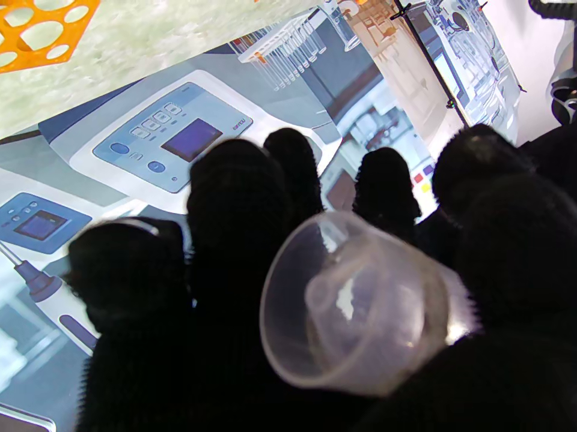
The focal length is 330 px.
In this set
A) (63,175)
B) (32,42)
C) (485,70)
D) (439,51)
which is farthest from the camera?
(485,70)

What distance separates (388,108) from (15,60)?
1.226 metres

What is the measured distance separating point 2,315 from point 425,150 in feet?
4.442

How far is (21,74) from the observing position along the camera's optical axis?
1.061 feet

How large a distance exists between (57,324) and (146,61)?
0.414 m

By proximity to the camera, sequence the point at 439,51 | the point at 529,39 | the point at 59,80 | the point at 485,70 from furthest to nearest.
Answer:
the point at 529,39, the point at 485,70, the point at 439,51, the point at 59,80

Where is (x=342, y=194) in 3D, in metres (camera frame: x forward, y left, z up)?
(1.011, -0.168, 0.066)

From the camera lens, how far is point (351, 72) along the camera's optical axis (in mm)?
1187

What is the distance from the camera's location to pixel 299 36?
1112 millimetres

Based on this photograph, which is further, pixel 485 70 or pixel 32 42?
pixel 485 70

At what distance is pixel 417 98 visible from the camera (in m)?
1.556

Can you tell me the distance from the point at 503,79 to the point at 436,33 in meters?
0.969

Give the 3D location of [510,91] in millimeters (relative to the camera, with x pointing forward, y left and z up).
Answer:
(2232, -1559, 874)

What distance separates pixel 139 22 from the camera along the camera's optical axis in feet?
1.246

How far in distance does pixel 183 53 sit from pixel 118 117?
7.91 inches

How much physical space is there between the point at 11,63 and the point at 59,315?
422 mm

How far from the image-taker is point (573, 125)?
156 mm

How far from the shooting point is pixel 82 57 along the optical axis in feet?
1.201

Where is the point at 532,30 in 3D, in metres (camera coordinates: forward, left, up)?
(2.877, -2.219, 1.687)

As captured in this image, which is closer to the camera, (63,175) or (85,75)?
(85,75)

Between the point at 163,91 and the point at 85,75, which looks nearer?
the point at 85,75

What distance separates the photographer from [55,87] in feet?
1.268

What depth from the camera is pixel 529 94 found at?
3.089 metres
